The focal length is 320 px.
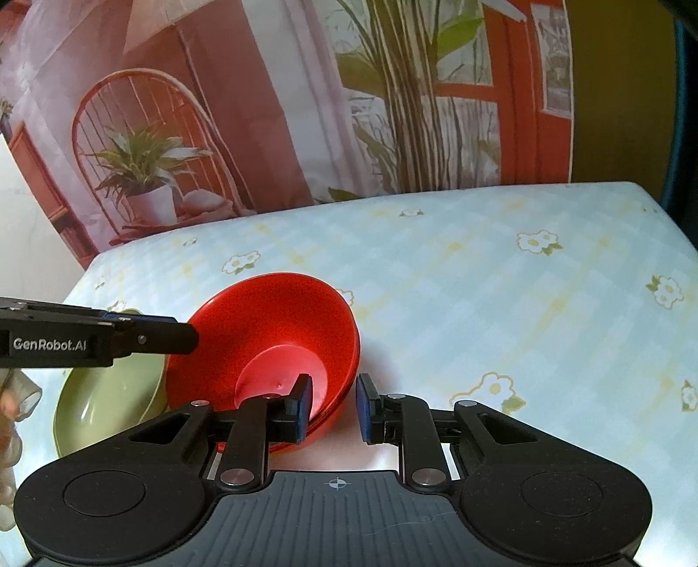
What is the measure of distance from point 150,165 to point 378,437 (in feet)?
2.040

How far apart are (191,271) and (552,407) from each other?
0.402 meters

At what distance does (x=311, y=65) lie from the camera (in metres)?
0.339

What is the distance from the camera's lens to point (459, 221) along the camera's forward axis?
12.31 inches

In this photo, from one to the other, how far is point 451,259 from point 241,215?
16.41 inches

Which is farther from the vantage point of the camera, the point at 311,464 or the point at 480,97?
the point at 480,97

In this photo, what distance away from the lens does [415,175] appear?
0.430 meters

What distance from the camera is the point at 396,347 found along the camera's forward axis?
228 mm

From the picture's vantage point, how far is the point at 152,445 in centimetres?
6.1

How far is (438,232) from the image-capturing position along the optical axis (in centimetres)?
30.9

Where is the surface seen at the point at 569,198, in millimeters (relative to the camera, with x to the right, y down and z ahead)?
(279, -125, 298)

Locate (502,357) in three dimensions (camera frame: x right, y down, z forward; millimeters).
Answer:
(112, 36, 196)

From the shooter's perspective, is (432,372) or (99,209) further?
(99,209)

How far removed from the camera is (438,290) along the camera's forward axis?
0.833ft

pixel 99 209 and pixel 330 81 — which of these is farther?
pixel 99 209

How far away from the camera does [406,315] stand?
246 millimetres

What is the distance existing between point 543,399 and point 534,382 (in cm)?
1.4
